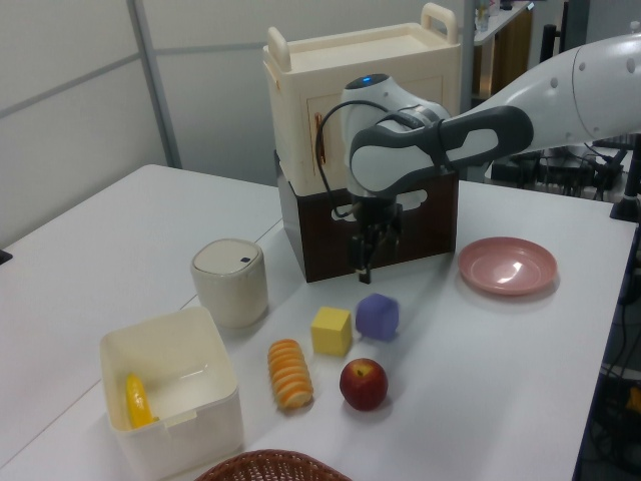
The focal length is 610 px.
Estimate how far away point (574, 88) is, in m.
0.67
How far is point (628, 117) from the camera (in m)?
0.65
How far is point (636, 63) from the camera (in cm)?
62.7
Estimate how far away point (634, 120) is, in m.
0.65
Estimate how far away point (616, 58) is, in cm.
64.1
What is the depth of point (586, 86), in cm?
65.9
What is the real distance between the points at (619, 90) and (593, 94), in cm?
2.6
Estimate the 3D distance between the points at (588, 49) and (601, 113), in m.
0.07
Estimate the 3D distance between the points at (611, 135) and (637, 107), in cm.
5.4
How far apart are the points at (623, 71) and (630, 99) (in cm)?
3.0
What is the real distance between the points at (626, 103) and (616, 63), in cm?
4.3
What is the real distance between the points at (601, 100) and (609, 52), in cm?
5.1
